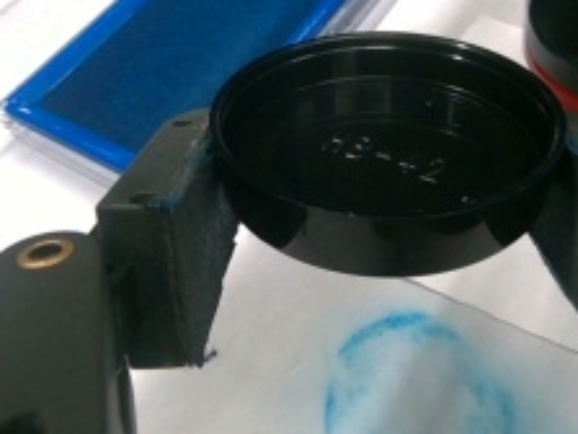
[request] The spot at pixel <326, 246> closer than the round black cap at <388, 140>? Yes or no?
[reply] Yes
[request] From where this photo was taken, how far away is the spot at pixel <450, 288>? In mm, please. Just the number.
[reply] 150
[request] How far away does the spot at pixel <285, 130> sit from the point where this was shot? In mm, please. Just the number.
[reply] 92
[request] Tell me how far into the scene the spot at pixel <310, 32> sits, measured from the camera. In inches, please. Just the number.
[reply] 7.6
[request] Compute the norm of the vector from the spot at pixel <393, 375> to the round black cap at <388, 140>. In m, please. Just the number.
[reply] 0.074
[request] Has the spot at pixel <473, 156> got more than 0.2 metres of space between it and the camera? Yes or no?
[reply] No
